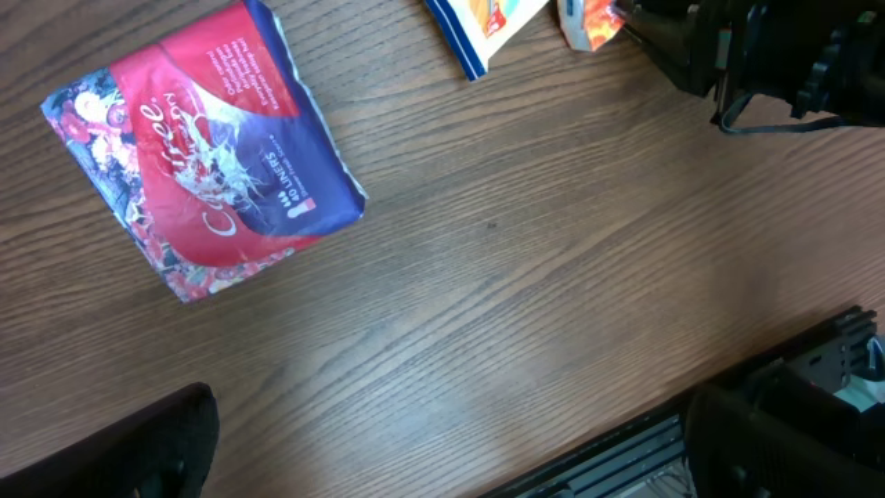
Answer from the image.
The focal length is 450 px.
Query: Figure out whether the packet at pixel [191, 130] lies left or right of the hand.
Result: Left, judging by the image.
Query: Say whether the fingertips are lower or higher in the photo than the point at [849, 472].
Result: In the photo, the fingertips appear higher than the point at [849, 472].
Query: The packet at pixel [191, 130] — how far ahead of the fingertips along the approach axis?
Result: 16.3 centimeters or so.
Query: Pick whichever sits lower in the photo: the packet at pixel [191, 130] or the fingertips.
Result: In the photo, the fingertips appear lower than the packet at pixel [191, 130].
